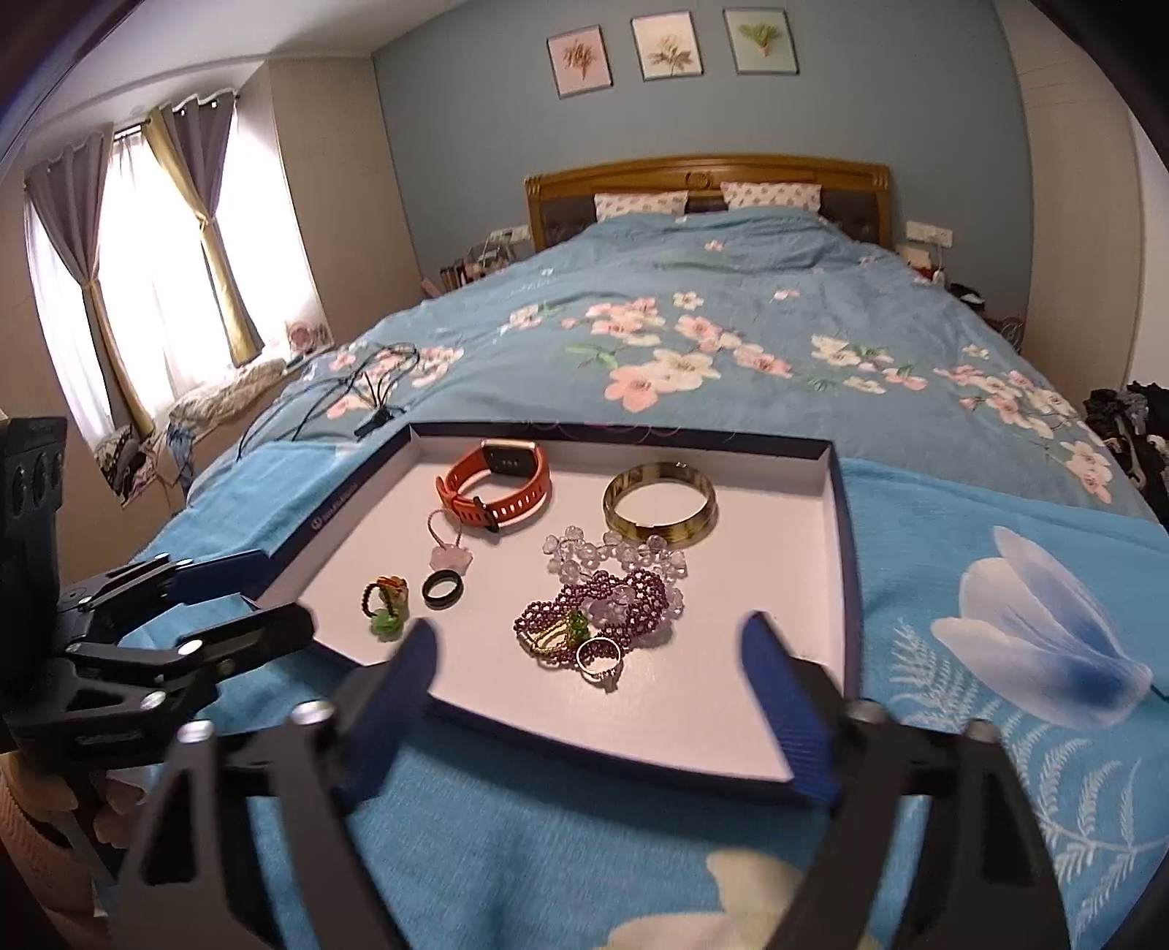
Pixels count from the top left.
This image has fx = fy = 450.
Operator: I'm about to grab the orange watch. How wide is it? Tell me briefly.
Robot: About 0.065 m.
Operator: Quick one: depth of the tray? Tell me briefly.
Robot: Somewhere near 0.153 m.
